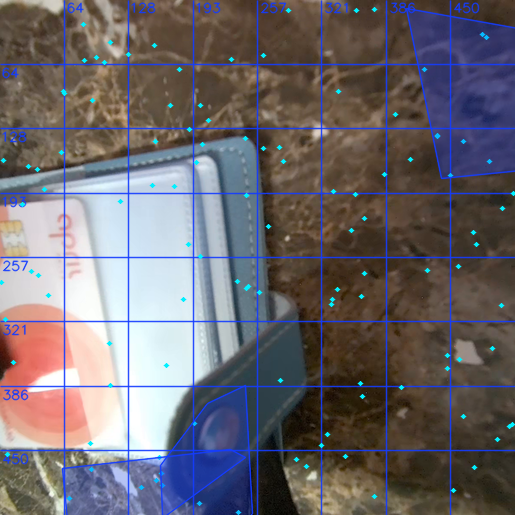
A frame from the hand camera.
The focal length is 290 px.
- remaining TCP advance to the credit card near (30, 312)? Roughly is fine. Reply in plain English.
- The gripper's remaining advance to be level with the credit card near (30, 312) is 0.02 m.
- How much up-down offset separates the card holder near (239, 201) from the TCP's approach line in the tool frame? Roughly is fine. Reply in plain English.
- Looking through the wrist camera, the vertical separation between the gripper's forward line and the card holder near (239, 201) is 0.07 m up.
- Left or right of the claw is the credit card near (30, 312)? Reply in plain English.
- In the photo, the credit card near (30, 312) is found to the left of the gripper.
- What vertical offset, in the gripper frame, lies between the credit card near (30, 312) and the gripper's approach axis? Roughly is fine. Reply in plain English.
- In tool coordinates, the vertical delta from the gripper's pointing axis to the credit card near (30, 312) is 0.03 m up.
